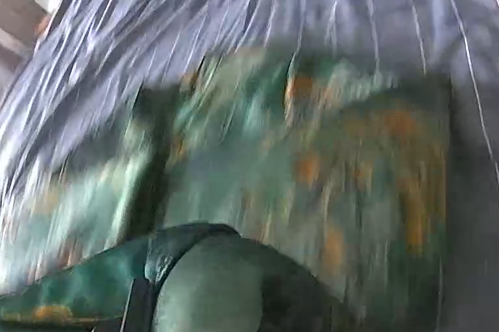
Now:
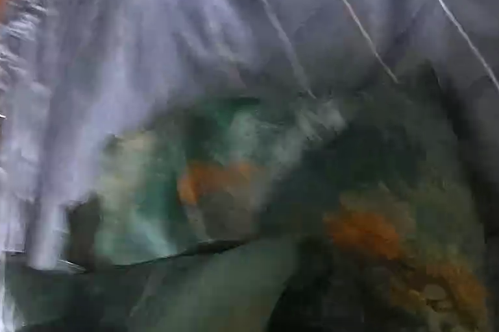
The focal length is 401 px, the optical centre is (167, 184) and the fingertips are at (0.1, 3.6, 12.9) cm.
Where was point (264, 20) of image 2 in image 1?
[368, 31]
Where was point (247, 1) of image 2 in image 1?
[361, 16]
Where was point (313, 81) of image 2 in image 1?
[384, 71]
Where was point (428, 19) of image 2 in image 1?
[459, 63]
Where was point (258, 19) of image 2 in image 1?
[364, 29]
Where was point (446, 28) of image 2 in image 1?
[466, 72]
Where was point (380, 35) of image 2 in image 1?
[432, 63]
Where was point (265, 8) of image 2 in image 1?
[371, 25]
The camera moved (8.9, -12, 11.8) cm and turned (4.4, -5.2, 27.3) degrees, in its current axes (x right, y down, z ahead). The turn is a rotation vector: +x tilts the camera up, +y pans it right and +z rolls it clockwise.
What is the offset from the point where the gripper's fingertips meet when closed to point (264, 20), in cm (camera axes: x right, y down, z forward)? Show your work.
Same point in image 1: (368, 31)
Lens distortion: too large to triangulate
Depth ≈ 26.1 cm
Right of the camera ≈ 6.9 cm
Down from the camera ≈ -11.6 cm
From the fingertips = (right, down, depth) − fingertips = (6.9, -11.6, 26.1) − (0.1, 3.6, 12.9) = (6.8, -15.2, 13.2) cm
Between the fingers? no
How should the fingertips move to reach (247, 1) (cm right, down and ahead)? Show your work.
Same point in image 1: (361, 16)
Lens distortion: too large to triangulate
Depth ≈ 27.9 cm
Right of the camera ≈ 6.1 cm
Down from the camera ≈ -13.9 cm
From the fingertips = (right, down, depth) − fingertips = (6.1, -13.9, 27.9) − (0.1, 3.6, 12.9) = (6.0, -17.5, 15.0) cm
Between the fingers? no
